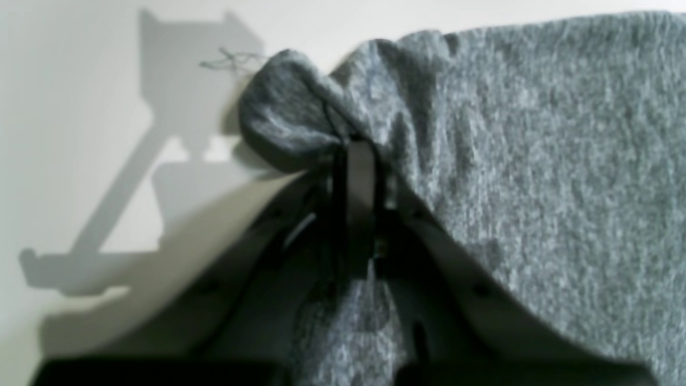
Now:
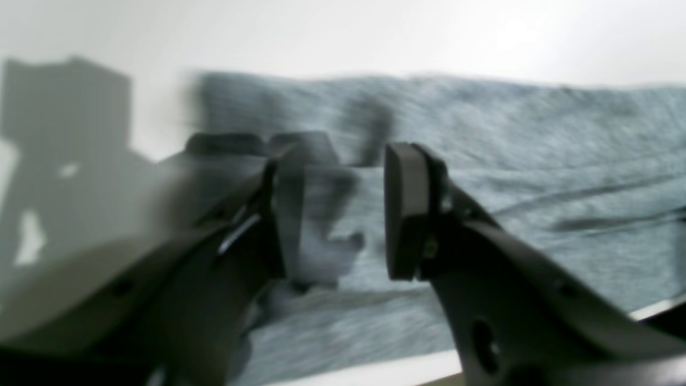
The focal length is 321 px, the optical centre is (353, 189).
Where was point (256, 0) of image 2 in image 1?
out of view
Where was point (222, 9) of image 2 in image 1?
out of view
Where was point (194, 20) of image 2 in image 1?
out of view
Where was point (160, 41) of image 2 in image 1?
out of view
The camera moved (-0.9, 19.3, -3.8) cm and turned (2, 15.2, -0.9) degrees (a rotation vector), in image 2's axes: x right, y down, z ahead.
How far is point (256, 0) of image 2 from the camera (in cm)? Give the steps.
Same point in image 1: out of view, so can't triangulate
Depth by eye ~ 14.9 cm
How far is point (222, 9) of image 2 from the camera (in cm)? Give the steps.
Same point in image 1: out of view, so can't triangulate
Depth by eye ~ 14.5 cm
